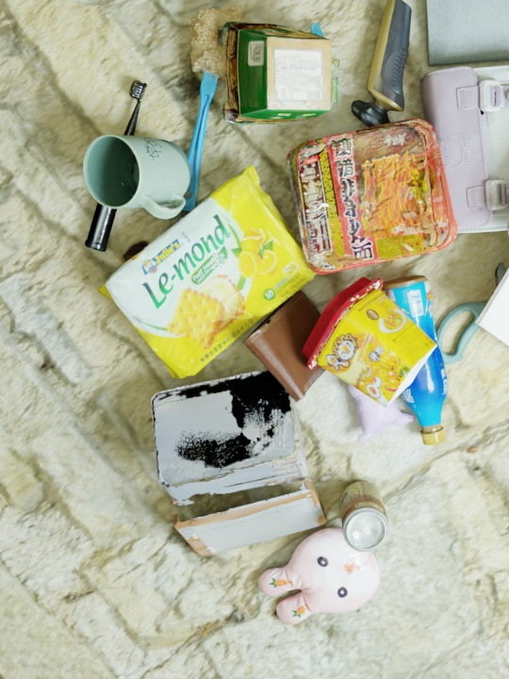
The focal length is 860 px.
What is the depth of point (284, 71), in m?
0.951
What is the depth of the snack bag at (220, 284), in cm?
107.2
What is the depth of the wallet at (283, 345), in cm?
107.4
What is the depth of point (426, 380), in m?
1.081
